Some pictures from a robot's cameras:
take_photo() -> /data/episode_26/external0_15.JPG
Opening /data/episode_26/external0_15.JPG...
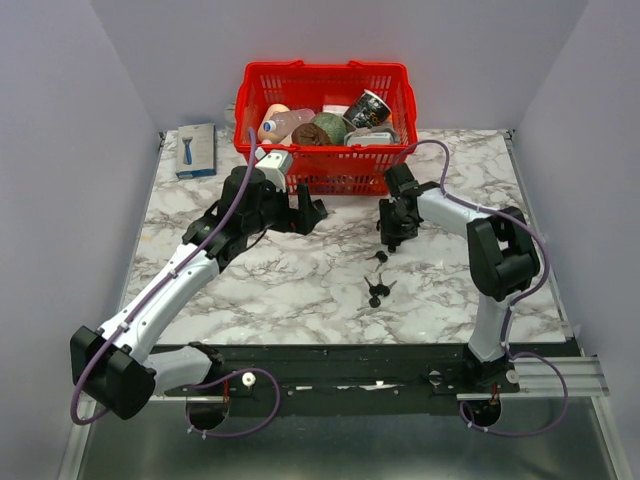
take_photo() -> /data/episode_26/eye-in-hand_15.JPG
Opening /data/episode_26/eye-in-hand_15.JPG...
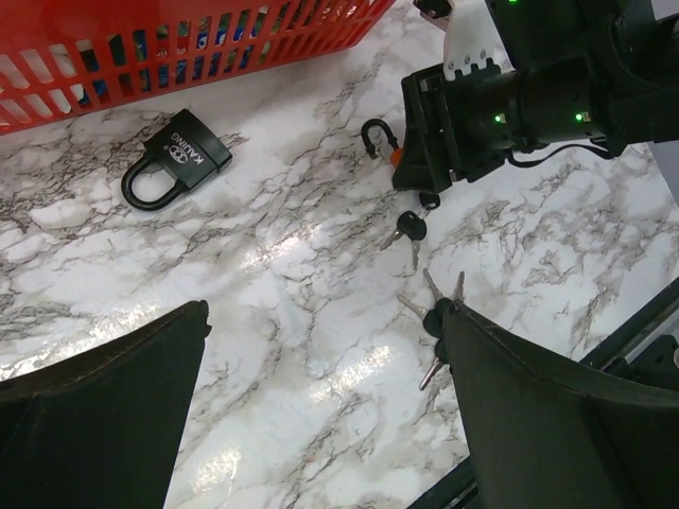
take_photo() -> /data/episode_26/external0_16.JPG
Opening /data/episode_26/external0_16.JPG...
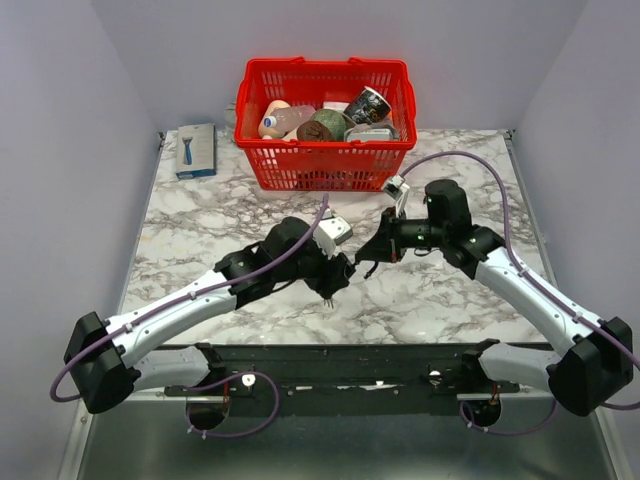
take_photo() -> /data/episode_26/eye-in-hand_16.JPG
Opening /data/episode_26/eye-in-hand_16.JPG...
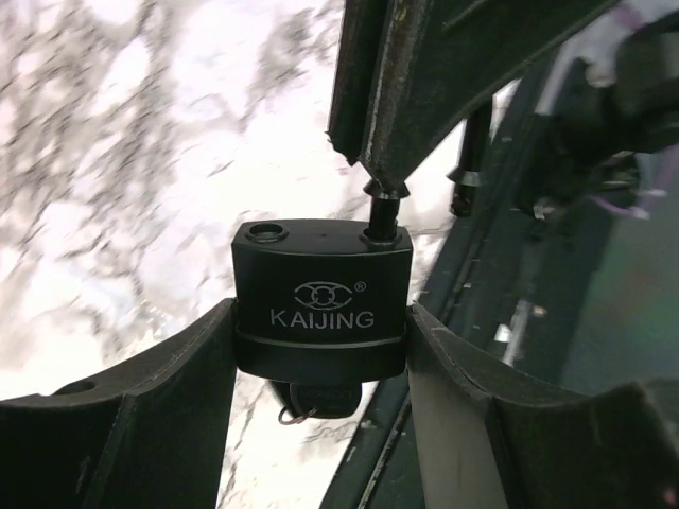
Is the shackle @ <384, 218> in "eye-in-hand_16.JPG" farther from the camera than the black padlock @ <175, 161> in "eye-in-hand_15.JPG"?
no
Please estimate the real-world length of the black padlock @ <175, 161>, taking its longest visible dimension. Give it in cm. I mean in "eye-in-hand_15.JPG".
8.8 centimetres
